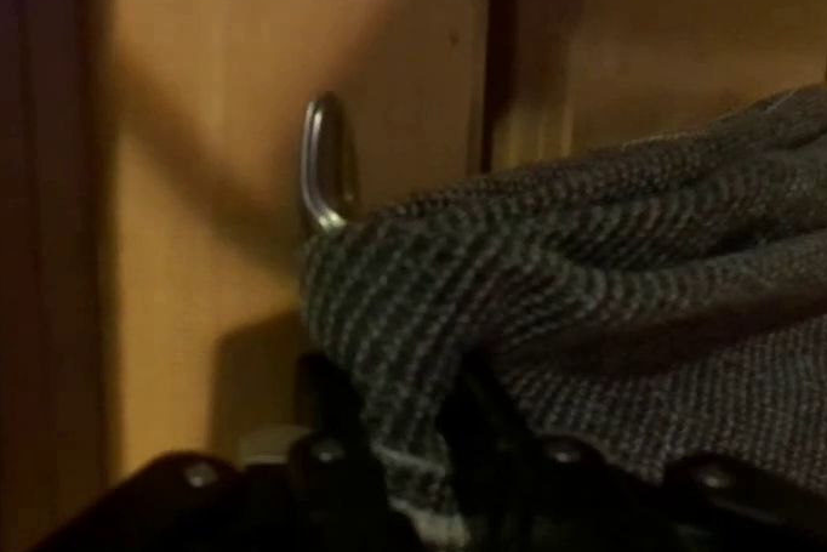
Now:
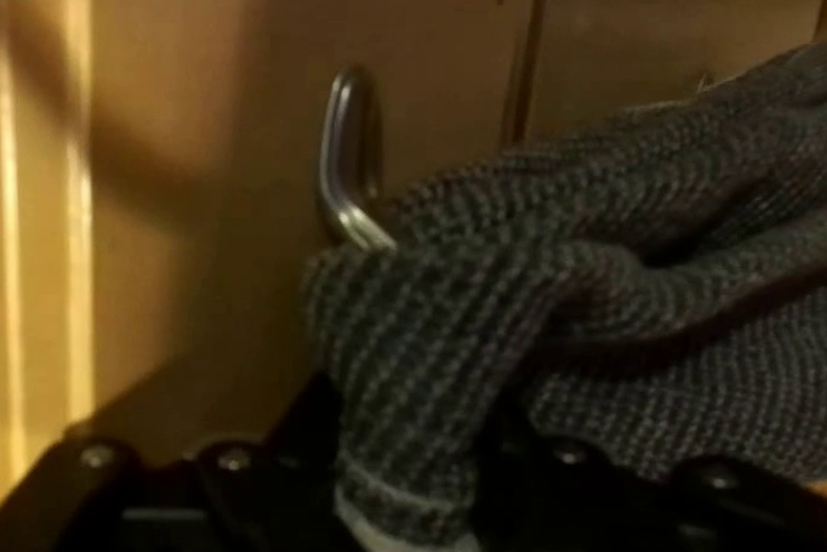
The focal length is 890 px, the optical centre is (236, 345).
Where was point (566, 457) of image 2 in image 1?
on the gripper
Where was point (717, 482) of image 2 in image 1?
on the gripper
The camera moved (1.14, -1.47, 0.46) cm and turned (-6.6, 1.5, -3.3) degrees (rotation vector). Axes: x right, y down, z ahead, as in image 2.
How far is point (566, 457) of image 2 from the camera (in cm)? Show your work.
Same point in image 1: it moves with the camera, so can't triangulate
Estimated depth ~ 12.7 cm
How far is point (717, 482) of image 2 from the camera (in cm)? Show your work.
Same point in image 1: it moves with the camera, so can't triangulate
Estimated depth ~ 11.9 cm
